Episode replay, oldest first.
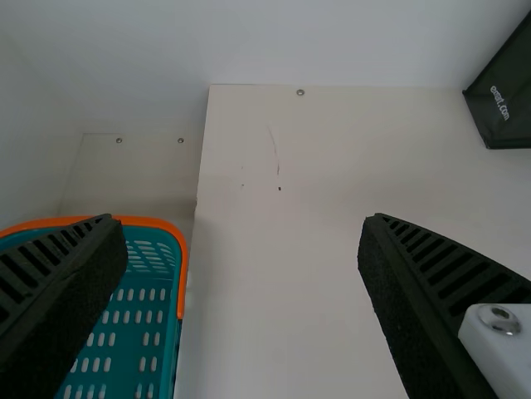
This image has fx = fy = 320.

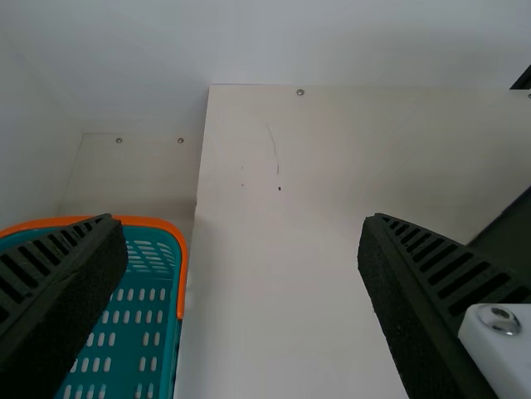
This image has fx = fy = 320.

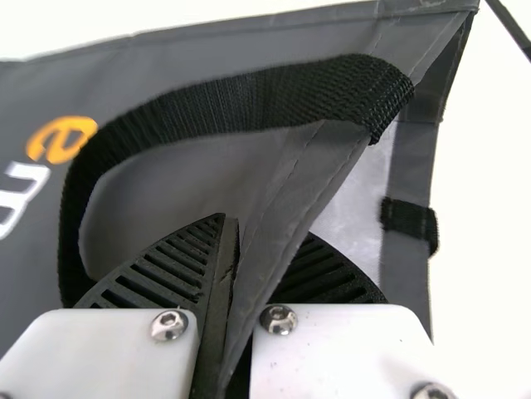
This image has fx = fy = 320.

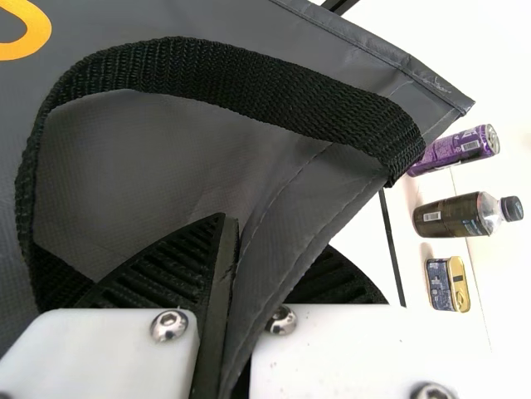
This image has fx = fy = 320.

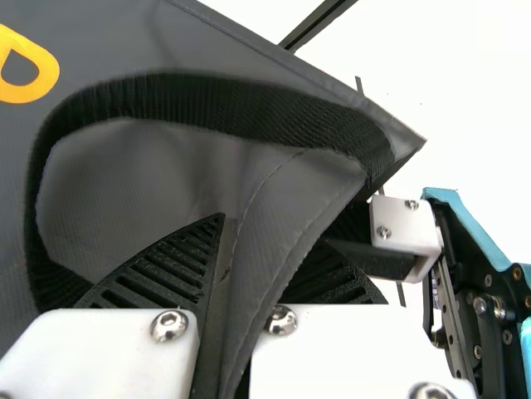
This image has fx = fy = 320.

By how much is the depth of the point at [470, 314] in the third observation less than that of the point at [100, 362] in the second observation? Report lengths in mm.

153mm

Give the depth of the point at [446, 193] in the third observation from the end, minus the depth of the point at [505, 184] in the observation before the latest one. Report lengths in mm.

-307mm

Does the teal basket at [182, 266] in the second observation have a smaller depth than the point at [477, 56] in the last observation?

yep

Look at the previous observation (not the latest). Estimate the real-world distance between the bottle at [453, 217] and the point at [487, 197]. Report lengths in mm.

62mm

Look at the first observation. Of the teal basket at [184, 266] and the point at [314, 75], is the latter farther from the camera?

yep

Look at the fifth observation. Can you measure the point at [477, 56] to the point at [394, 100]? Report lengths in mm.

158mm

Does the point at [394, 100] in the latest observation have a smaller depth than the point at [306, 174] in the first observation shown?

nope

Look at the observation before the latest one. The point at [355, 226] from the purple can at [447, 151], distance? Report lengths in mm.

227mm

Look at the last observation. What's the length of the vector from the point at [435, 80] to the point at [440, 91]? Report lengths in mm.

67mm

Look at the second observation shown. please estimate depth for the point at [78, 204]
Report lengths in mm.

637mm

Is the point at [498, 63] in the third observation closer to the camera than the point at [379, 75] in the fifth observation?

yep

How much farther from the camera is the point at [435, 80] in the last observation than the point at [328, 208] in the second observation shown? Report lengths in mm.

177mm

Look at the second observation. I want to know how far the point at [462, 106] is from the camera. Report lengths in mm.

587mm

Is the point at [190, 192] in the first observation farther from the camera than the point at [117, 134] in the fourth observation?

yep

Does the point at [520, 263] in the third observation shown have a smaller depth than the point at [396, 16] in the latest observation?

yep

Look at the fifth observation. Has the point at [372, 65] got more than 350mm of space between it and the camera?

yep

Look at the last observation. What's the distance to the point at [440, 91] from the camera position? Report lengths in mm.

716mm

